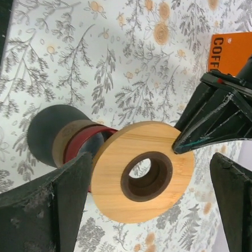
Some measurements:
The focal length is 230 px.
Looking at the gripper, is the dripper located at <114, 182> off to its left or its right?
Left for the dripper located at <114, 182>.
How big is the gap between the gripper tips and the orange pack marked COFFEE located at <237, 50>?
Distance is 0.424 m.
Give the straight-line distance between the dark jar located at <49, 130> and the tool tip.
The fingertips are 0.182 m from the dark jar located at <49, 130>.
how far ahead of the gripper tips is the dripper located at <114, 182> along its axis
Around 0.017 m to go.
